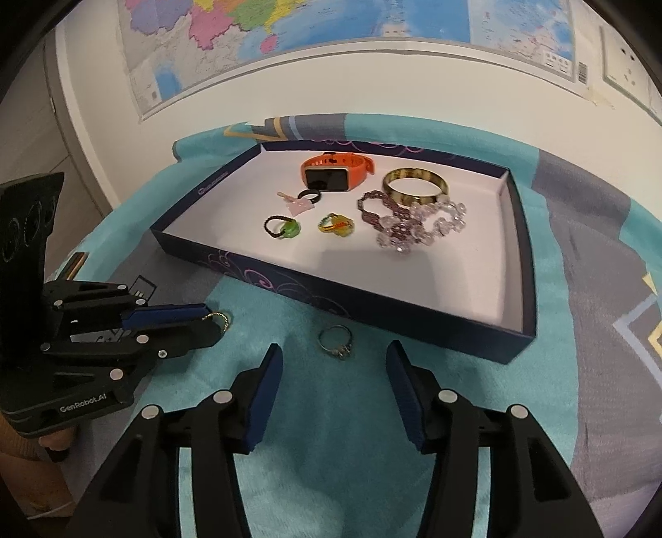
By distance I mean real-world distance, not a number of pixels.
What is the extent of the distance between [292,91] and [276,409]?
0.400 meters

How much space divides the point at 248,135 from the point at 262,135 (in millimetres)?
33

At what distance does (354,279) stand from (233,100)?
0.421 meters

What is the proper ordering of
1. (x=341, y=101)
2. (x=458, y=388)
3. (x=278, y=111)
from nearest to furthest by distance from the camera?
(x=458, y=388)
(x=341, y=101)
(x=278, y=111)

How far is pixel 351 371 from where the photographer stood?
0.405ft

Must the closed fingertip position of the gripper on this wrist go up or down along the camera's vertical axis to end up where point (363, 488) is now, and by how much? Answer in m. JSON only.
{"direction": "down", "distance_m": 0.053}

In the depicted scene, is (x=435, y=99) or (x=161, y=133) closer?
(x=435, y=99)

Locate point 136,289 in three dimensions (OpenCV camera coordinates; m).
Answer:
(-0.184, 0.003, 0.186)

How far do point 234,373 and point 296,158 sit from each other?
0.254 meters

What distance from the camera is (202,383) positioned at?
0.417 feet

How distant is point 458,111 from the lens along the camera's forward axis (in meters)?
0.228

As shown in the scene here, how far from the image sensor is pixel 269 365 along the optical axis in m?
0.100

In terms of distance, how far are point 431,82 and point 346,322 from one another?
298mm

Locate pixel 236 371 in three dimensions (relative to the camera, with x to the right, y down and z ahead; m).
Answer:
(-0.055, 0.048, 0.130)

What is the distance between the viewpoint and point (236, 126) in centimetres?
36.1

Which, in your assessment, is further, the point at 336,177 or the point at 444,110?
the point at 444,110

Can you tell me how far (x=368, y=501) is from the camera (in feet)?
0.264

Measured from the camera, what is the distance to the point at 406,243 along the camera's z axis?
17.0cm

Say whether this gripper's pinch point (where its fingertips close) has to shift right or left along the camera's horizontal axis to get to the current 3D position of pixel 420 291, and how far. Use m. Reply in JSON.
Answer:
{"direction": "right", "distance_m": 0.052}

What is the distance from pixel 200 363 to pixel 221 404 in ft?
0.262

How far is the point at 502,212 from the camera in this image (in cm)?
18.4

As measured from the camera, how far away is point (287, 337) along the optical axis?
0.462 feet

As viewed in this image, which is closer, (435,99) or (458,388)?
(458,388)

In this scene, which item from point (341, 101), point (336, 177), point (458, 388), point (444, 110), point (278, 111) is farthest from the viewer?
point (278, 111)

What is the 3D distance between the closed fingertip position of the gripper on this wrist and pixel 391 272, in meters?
0.066

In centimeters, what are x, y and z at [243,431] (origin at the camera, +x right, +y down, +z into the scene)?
(-2.7, 4.4, 6.5)

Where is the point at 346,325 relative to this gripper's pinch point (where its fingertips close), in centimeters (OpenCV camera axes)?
(0.7, -1.5, 1.1)
